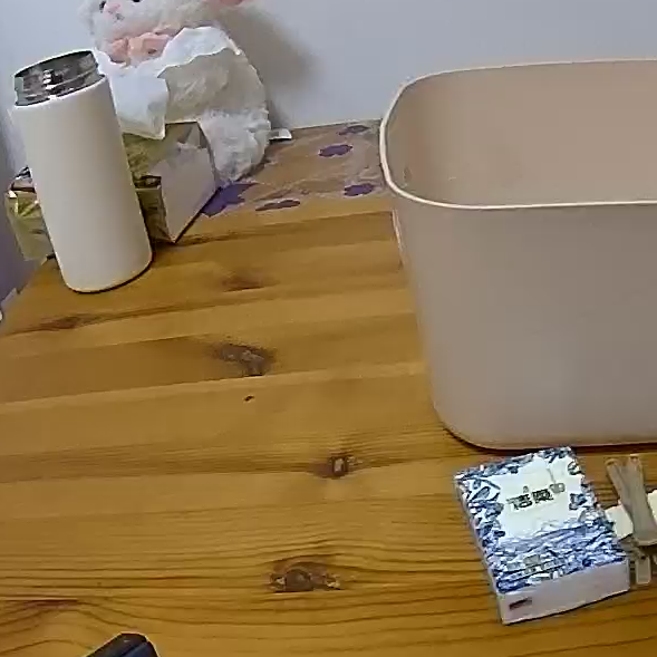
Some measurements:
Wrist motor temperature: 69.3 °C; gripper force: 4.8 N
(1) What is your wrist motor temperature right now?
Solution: 69.3 °C
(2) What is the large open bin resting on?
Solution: The wooden table.
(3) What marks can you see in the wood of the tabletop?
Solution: The wood has dark knots and grain lines.
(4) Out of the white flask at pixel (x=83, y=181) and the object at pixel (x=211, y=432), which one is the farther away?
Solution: white flask
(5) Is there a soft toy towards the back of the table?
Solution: Yes, there is.
